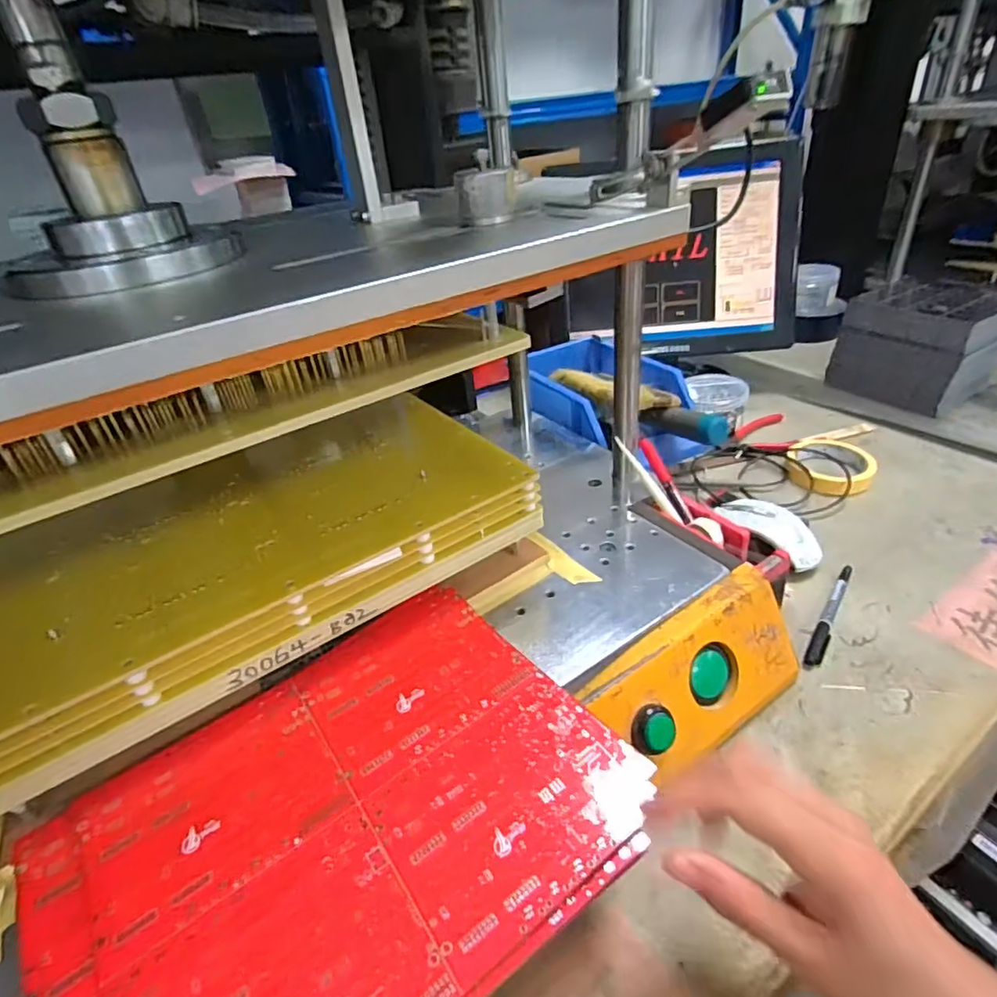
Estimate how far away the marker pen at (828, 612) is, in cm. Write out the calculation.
Edge pixels: (847, 565), (808, 669)
True size across the view ≈ 10.2 cm
Size in pixels = sqrt((847 - 808)^2 + (669 - 565)^2) = 111 px
Focal length ≈ 570 px
Distance = focal length * true size / size in pixels = 570 * 10.2 / 111 = 52.4 cm
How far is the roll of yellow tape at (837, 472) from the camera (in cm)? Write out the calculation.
Edge pixels: (786, 463), (876, 473)
True size across the view ≈ 11.0 cm
Size in pixels = sqrt((876 - 786)^2 + (473 - 463)^2) = 91 px
Distance = focal length * true size / size in pixels = 570 * 11.0 / 91 = 68.9 cm
